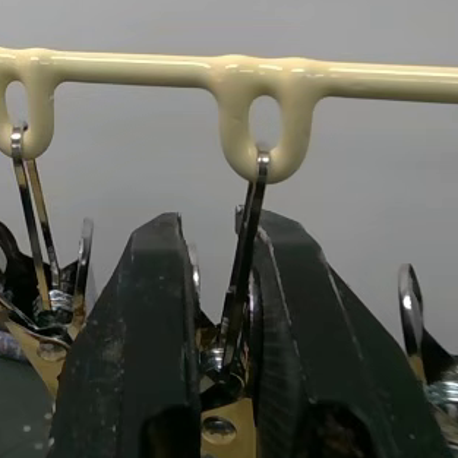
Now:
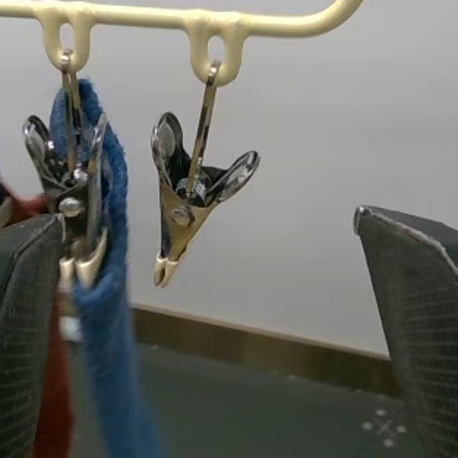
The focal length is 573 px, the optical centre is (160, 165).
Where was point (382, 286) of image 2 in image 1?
on the gripper
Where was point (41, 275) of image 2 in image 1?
on the gripper
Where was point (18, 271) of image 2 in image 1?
on the gripper
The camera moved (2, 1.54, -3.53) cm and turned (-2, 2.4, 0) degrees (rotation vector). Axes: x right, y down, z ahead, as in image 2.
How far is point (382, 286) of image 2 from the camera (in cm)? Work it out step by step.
Match in image 1: it moves with the camera, so can't triangulate
Estimated depth ≈ 9.8 cm
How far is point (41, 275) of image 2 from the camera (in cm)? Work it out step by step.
Match in image 1: it moves with the camera, so can't triangulate
Estimated depth ≈ 8.8 cm
